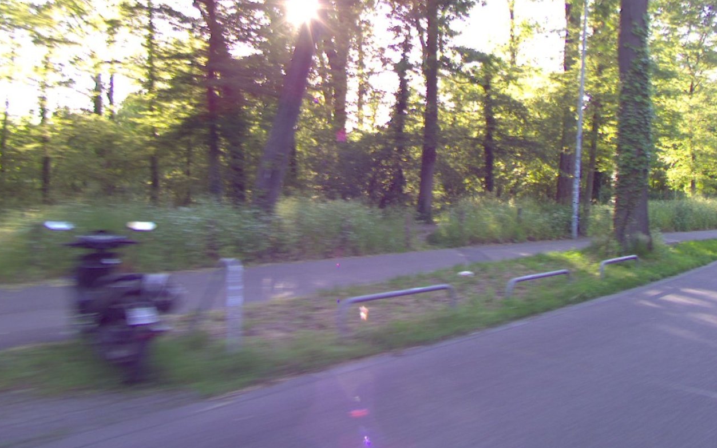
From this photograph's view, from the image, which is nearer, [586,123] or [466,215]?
[466,215]

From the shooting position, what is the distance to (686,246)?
55.4 feet

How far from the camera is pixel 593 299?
8896 mm

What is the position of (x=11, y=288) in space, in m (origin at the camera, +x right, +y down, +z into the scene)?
(-4.65, 0.83, 7.40)

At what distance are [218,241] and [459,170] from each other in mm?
19691

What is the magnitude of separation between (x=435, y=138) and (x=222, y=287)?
12923 mm

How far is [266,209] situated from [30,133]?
13295mm

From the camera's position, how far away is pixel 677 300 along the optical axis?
8.86 metres

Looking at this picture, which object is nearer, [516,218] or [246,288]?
[246,288]

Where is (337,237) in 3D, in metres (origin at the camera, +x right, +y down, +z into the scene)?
(-0.45, 0.28, 12.12)

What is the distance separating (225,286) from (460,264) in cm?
463

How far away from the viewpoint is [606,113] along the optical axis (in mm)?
20453

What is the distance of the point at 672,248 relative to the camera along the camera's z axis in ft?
50.9

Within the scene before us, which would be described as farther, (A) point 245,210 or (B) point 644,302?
(A) point 245,210

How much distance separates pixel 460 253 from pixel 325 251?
10.3ft

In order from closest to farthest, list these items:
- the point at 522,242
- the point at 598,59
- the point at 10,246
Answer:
the point at 10,246, the point at 522,242, the point at 598,59

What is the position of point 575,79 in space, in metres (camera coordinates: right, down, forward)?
(7.51, -4.83, 20.01)

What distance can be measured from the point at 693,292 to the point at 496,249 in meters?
4.88

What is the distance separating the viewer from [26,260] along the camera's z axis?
8.35 meters

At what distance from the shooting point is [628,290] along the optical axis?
32.2 feet

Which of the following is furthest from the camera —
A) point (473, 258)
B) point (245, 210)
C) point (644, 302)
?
point (473, 258)

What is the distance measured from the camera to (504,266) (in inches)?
431

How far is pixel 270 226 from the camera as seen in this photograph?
37.1 ft
